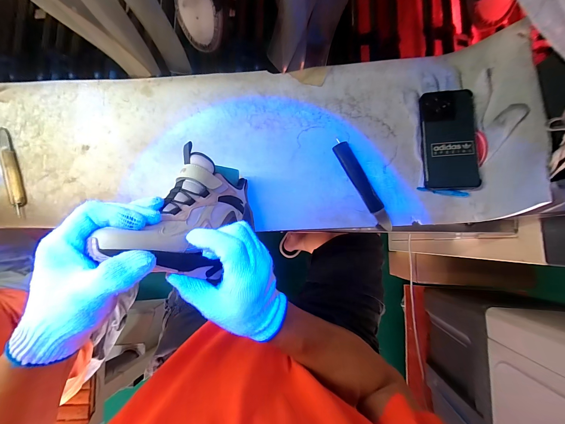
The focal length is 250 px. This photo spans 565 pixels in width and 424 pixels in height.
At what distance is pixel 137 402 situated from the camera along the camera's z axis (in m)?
0.295

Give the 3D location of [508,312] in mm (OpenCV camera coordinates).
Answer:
(522, 232, 576)

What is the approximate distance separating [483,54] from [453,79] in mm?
49

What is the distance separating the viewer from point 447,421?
29.93 inches

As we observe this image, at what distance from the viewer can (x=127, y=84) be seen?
0.501 m

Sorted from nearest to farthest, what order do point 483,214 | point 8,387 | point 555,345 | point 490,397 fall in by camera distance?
point 8,387 < point 483,214 < point 555,345 < point 490,397

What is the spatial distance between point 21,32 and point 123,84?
1.193 ft

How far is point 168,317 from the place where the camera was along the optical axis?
1.868 ft

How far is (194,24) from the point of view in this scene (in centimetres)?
50.4

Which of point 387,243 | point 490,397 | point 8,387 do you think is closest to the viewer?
point 8,387

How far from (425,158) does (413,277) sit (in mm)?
600

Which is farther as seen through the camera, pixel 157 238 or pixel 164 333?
pixel 164 333

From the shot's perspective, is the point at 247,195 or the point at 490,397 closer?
the point at 247,195

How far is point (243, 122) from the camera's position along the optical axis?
46.1cm

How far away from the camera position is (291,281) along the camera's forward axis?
111.3 cm

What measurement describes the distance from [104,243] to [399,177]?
426mm

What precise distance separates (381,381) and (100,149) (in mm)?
619

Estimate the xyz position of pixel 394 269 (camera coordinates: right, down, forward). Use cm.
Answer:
(46.9, 24.2, 104.5)

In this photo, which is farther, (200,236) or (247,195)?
(247,195)

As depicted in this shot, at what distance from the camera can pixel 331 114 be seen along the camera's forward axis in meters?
0.449

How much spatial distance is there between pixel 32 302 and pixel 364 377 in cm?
38.6

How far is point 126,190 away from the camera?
0.471 m

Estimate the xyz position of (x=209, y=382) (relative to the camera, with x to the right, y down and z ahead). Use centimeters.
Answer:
(-9.4, 21.9, 31.9)
